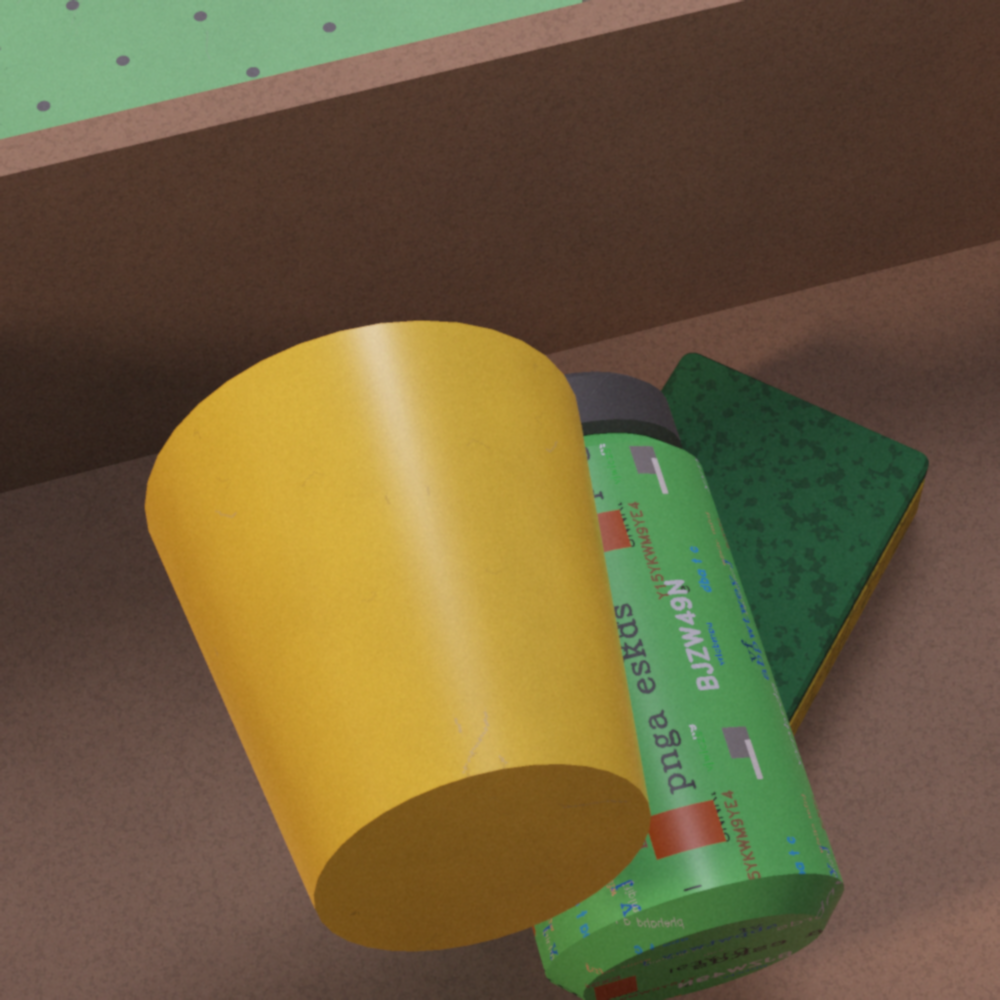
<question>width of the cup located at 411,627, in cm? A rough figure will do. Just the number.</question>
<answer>7</answer>
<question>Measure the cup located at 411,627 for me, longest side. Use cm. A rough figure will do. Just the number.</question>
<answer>11</answer>
